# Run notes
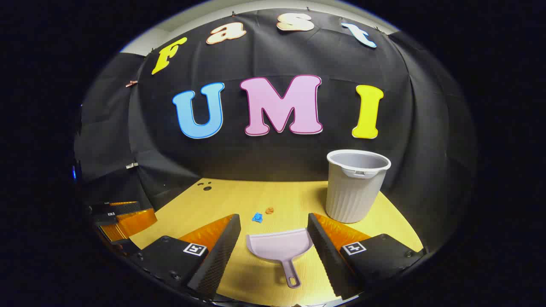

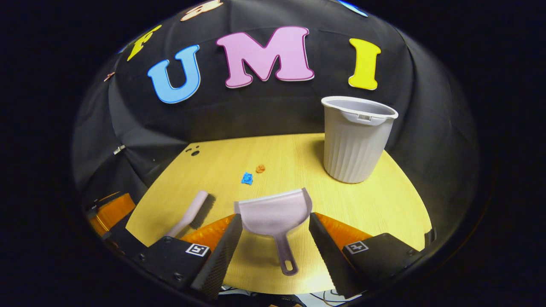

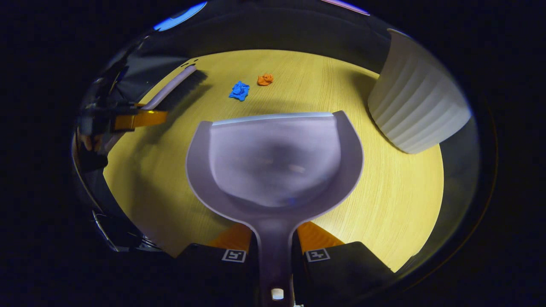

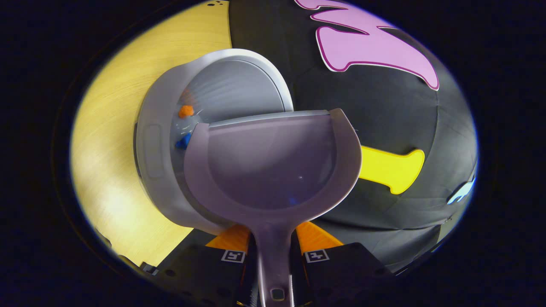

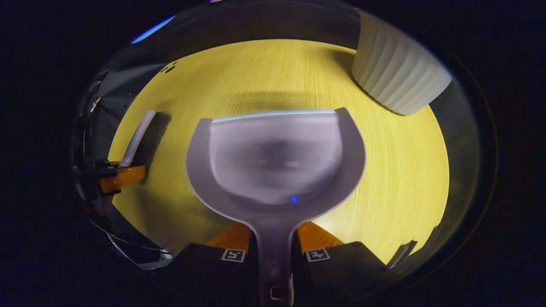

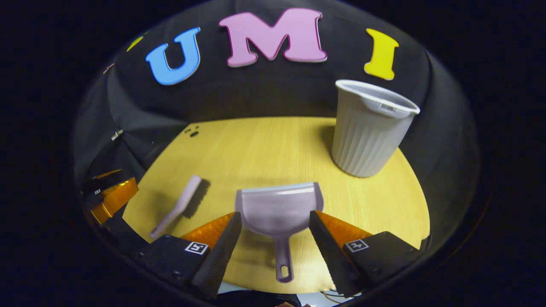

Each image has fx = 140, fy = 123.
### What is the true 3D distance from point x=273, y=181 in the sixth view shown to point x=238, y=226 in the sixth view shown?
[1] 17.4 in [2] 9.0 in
[2] 9.0 in

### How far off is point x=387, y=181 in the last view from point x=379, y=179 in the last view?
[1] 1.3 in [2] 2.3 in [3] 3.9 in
[1] 1.3 in

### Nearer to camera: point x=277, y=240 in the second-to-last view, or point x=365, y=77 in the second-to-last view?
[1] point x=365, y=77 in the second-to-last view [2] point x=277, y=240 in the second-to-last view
[2] point x=277, y=240 in the second-to-last view

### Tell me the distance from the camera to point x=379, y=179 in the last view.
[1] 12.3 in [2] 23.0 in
[1] 12.3 in

